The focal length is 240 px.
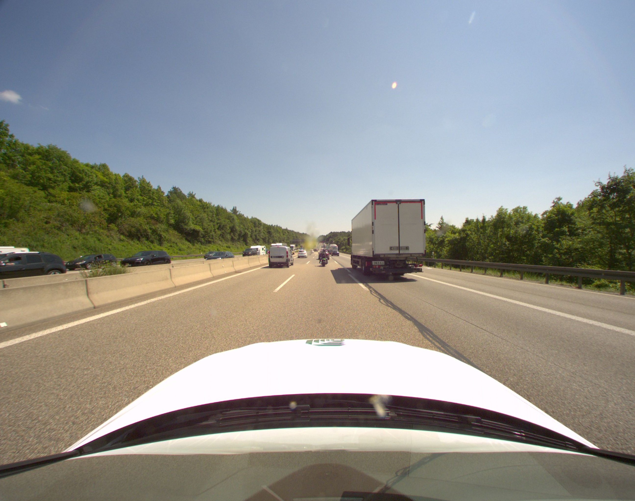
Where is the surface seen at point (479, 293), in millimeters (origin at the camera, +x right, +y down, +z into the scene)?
(5269, 1459, 7944)

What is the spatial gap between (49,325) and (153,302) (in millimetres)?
2181

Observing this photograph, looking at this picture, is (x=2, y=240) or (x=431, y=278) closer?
(x=431, y=278)

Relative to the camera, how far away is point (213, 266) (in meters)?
13.9

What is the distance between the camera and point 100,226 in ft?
116

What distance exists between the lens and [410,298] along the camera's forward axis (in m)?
7.21

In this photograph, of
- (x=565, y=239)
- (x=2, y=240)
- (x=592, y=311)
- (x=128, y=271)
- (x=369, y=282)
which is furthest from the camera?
(x=2, y=240)

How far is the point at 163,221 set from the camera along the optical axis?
55.1 meters

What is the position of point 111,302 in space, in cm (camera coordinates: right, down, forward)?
(-614, 155, 693)

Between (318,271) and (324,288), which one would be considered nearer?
(324,288)

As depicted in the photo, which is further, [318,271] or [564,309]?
[318,271]

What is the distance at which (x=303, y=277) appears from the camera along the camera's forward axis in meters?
13.2

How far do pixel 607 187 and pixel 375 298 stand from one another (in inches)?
674

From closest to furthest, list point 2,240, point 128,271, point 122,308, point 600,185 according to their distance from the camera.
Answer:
point 122,308 → point 128,271 → point 600,185 → point 2,240

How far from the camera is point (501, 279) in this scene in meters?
11.5

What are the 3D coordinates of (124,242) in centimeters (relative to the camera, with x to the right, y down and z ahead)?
(-3404, -114, 4101)

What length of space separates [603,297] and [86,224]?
2071 inches

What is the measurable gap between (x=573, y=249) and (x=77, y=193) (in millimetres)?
60171

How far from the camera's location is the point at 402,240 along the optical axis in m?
11.0

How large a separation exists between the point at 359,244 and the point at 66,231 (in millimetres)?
41096

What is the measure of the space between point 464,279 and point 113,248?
4721 cm

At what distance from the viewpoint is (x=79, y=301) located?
611 centimetres

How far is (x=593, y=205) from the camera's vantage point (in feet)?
46.1
